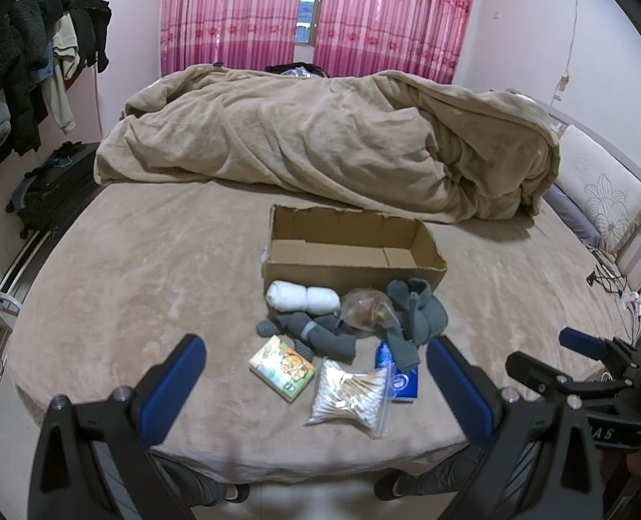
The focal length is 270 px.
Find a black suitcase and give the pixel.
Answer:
(52,196)

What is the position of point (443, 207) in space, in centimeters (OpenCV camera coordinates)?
(29.1, -12.5, 57.4)

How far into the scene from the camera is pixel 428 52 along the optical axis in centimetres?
195.1

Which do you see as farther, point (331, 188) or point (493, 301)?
point (331, 188)

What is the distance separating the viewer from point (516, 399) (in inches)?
2.43

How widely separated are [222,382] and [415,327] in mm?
238

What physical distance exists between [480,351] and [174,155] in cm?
69.4

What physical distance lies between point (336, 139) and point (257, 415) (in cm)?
48.9

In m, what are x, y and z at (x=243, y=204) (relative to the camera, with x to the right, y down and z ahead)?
(-0.152, -0.111, 0.505)

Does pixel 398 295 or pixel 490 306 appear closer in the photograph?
pixel 398 295

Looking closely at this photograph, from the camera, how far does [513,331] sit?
14.67 inches

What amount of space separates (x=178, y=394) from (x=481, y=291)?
49.8cm

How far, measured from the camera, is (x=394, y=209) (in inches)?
21.59

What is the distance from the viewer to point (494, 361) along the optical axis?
328mm

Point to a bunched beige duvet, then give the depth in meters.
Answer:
(329, 136), 0.494 meters

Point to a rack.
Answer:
(26,75)

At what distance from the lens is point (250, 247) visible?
1.378ft

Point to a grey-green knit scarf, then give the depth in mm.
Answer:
(416, 317), 315 mm

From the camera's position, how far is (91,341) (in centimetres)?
24.6

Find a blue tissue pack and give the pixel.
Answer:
[401,378]

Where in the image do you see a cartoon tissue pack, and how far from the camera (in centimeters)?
[284, 367], 26.9 centimeters

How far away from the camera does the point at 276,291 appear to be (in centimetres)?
30.8

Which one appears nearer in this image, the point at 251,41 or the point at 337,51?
the point at 251,41
